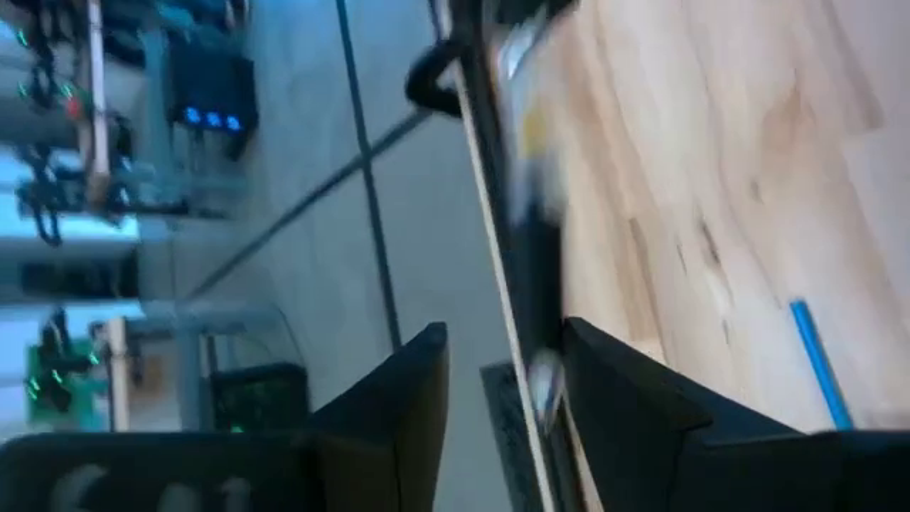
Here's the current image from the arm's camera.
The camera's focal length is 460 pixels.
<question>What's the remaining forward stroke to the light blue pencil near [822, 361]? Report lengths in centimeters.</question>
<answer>13.3 cm</answer>
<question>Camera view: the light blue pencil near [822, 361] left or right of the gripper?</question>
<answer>right</answer>
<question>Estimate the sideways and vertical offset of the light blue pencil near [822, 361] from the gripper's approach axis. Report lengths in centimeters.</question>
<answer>right 20.0 cm and down 8.9 cm</answer>
